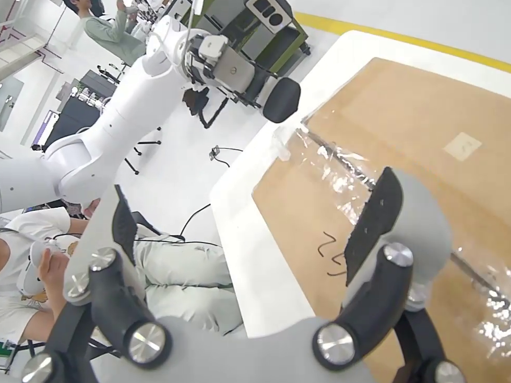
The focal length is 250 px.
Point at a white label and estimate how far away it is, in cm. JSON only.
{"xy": [464, 144], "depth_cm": 18.3}
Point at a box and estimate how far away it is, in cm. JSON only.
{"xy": [509, 171], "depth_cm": 15.6}
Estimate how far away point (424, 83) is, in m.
0.231
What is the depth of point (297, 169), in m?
0.312
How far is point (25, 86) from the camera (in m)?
4.853
